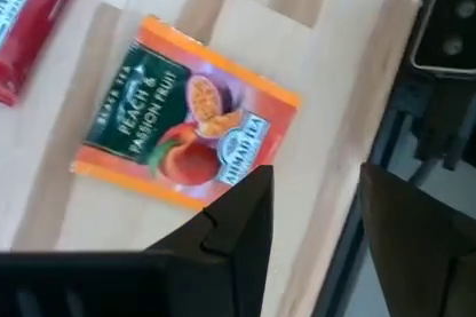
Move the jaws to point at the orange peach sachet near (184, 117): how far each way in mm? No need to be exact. 52 mm left / 3 mm up
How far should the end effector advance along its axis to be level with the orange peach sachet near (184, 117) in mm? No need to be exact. Around 48 mm
